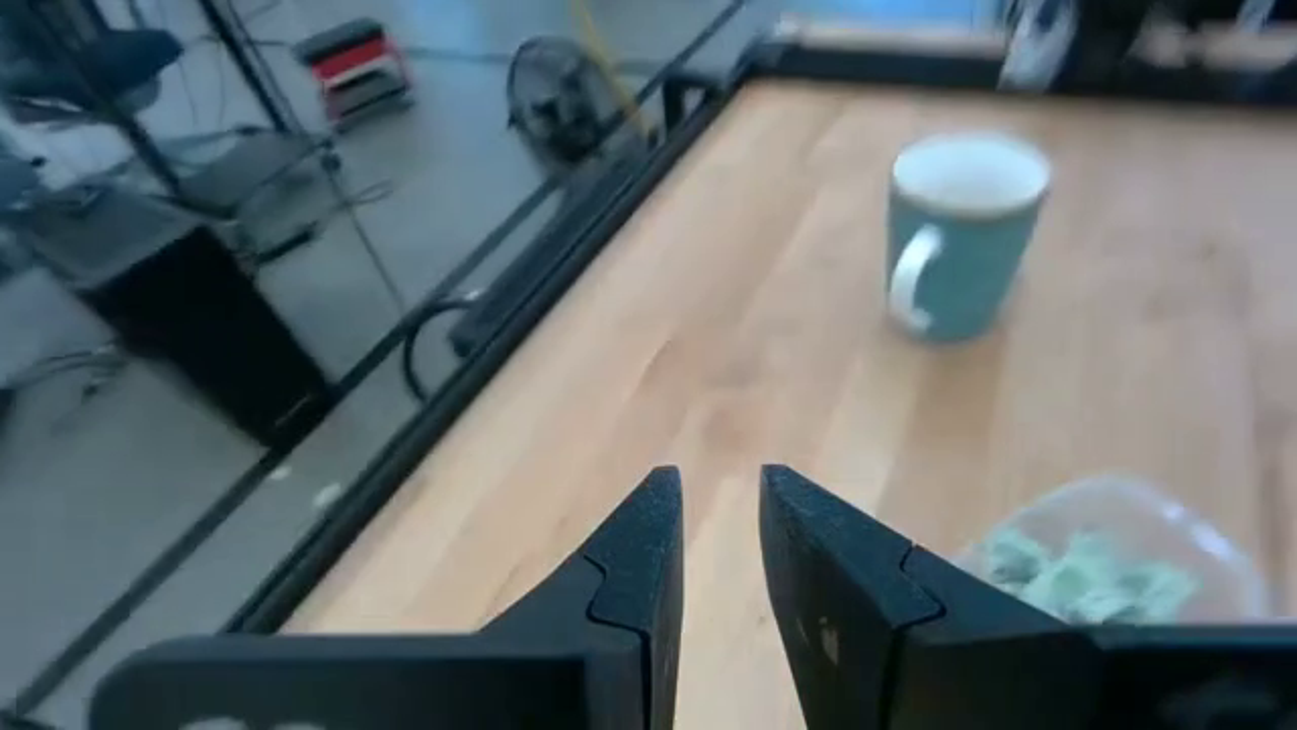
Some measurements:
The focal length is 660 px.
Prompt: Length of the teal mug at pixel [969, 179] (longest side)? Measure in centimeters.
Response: Maybe 13.4 cm.

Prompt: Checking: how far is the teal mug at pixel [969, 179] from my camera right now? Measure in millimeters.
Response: Depth: 395 mm.

